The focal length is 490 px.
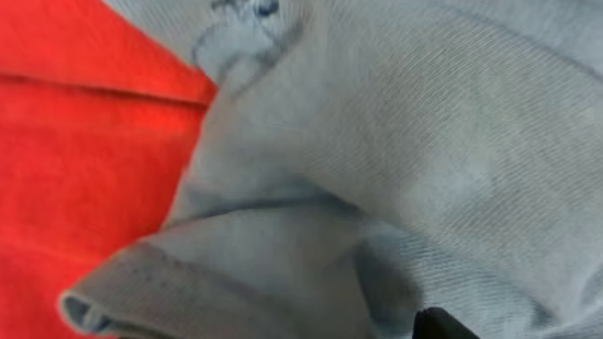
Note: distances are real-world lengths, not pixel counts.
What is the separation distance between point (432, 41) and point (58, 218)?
0.286 ft

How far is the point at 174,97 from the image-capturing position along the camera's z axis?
101 millimetres

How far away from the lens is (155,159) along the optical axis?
0.106 metres

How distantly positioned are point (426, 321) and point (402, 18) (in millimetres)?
55

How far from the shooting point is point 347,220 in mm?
101

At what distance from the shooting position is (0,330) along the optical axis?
113 millimetres

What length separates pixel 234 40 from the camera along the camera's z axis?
93 mm

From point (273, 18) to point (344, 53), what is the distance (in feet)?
0.049

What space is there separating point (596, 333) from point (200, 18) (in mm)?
102

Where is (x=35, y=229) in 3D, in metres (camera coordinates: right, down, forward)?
(-0.059, 0.013, 0.109)

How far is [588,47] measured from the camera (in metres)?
0.092

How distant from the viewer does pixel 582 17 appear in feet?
0.303

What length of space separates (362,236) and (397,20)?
0.043 m

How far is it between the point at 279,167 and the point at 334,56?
23 millimetres

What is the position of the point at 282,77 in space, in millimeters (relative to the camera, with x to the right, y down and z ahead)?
(-3, -17, 90)

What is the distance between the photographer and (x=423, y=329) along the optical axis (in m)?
0.089

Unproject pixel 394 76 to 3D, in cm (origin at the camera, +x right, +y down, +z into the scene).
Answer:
(1.7, -1.7, 8.9)

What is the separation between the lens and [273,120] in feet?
0.300
